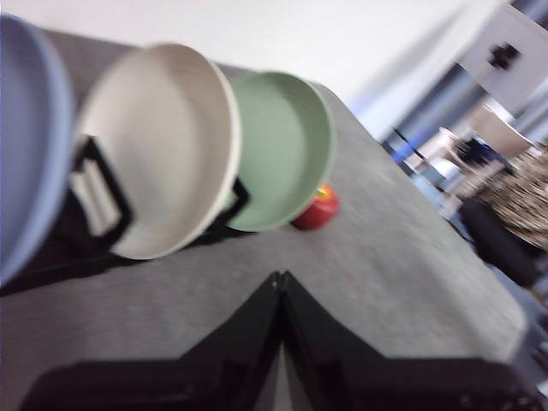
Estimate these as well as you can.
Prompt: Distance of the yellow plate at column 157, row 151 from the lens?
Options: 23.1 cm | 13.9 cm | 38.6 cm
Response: 38.6 cm

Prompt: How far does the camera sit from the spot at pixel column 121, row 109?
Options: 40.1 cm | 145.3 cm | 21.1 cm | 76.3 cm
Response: 40.1 cm

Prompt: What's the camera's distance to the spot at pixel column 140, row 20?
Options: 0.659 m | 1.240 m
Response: 0.659 m

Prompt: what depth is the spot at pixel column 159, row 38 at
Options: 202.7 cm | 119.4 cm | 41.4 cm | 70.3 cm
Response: 70.3 cm

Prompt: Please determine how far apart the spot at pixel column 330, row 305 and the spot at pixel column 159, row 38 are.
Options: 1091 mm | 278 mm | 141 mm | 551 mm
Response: 551 mm

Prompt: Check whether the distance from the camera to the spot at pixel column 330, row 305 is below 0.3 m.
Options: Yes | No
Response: No

